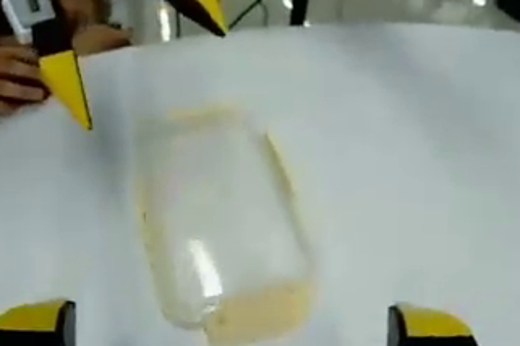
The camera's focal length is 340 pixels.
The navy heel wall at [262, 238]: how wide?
I'd need a view that shows the navy heel wall, and this one doesn't.

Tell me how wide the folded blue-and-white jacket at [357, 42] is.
No folded blue-and-white jacket in view, so I can't say.

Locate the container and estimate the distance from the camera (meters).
[219, 225], 0.240 meters

